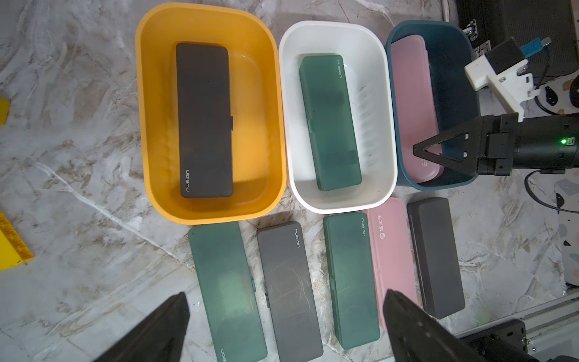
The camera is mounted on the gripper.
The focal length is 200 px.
Q1. To centre the pink case seen at column 393, row 260 in the photo, should the pink case seen at column 393, row 260 be slid left or right, as seen from the camera?
A1. left

Q2. Reading the photo left to right like a line of English text, do you come to the yellow bin seen at column 175, row 23 after or before the photo's centre?
A2. before

Q3. If you guide a person facing the camera toward the pink case seen at column 393, row 260 by clock directions, with 12 straight ahead, is it closer to 9 o'clock or 3 o'clock?
A3. 9 o'clock

Q4. Which way, left or right, should the robot turn its wrist to bring the yellow bin seen at column 175, row 23 to the middle of the picture?
A4. left

